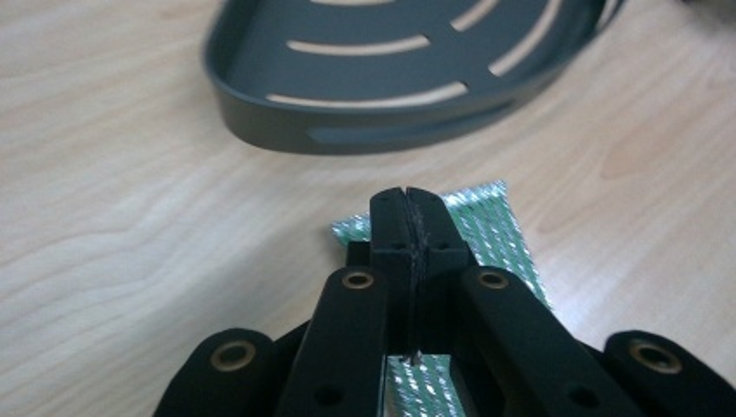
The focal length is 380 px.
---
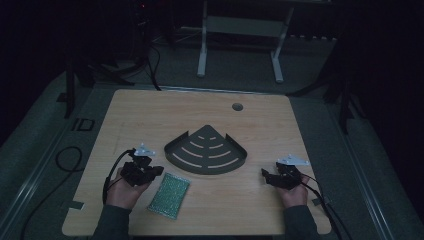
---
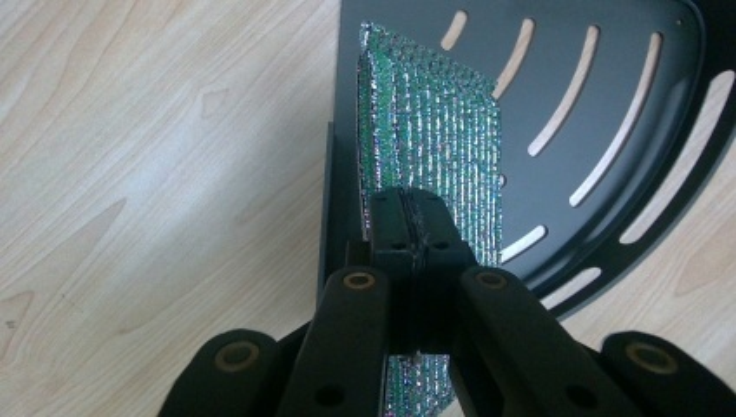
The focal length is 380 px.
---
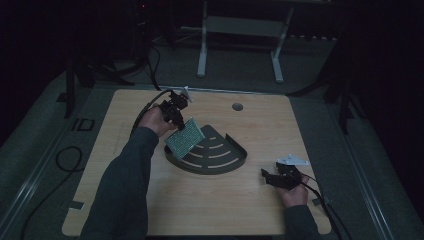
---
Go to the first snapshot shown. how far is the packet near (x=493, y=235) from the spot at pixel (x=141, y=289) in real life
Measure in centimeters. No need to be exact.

17 centimeters

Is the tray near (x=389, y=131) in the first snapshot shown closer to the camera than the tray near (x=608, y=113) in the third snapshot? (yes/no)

yes

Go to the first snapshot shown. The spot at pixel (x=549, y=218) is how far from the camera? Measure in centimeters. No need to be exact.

21 centimeters

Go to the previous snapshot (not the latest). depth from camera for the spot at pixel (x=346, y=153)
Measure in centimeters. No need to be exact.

22 centimeters

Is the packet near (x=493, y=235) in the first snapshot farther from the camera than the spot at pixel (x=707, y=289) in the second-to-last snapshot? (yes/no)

no

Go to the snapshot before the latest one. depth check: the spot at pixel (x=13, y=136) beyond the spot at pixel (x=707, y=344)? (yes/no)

no

